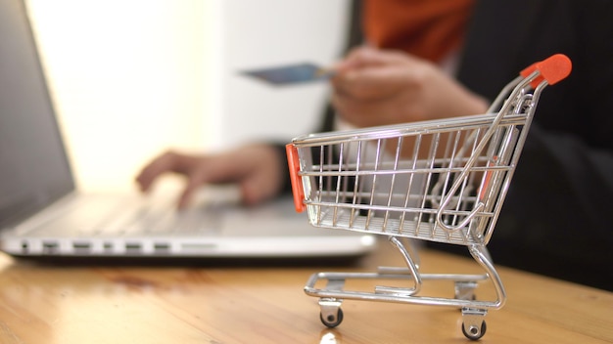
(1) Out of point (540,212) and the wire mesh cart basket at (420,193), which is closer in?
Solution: the wire mesh cart basket at (420,193)
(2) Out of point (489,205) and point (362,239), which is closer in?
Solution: point (489,205)
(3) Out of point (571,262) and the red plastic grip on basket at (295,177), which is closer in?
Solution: the red plastic grip on basket at (295,177)
